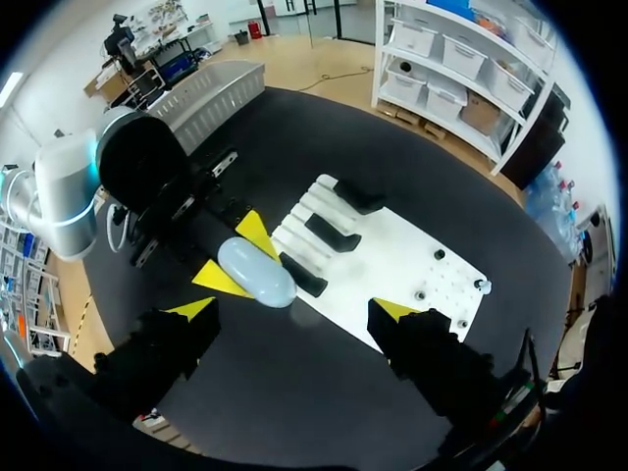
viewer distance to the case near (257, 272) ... 108 mm
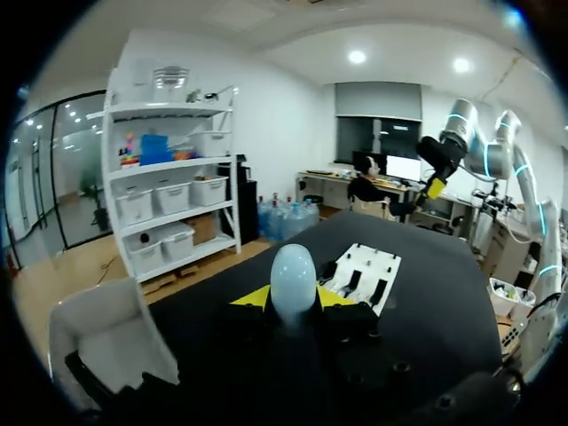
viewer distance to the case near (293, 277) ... 92 mm
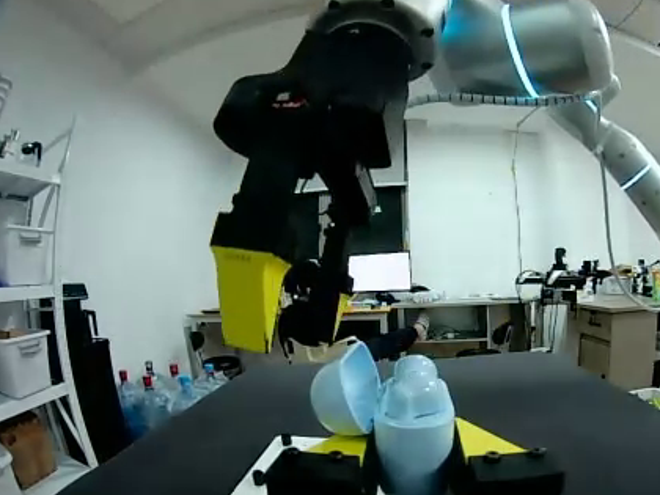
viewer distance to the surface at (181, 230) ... 2627 mm
